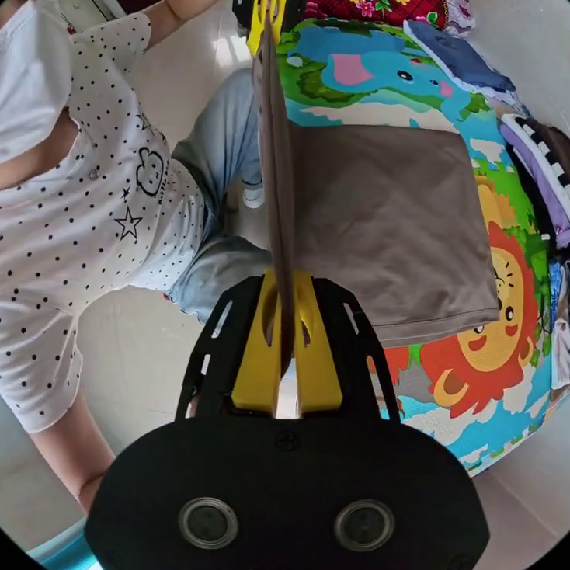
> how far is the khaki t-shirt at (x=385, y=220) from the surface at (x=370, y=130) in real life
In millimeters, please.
about 280 mm
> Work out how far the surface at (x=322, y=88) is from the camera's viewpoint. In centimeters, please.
about 54.0 cm
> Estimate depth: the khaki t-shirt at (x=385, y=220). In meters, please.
about 0.462 m
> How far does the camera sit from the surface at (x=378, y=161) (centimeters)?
about 47.5 cm
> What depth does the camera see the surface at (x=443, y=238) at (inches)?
about 17.5 in
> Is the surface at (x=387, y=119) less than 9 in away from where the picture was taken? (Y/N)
N
